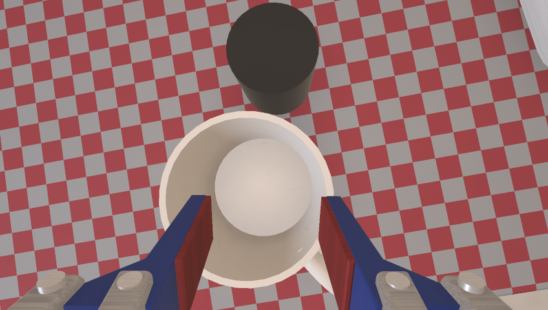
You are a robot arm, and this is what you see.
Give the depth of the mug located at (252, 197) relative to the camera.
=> 20.4 centimeters
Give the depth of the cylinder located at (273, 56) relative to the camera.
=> 15.2 centimeters
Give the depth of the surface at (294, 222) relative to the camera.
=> 20.2 centimeters
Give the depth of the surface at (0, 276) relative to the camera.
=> 21.5 centimeters
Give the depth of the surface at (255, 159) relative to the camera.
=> 20.5 centimeters
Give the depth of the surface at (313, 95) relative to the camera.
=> 21.0 centimeters
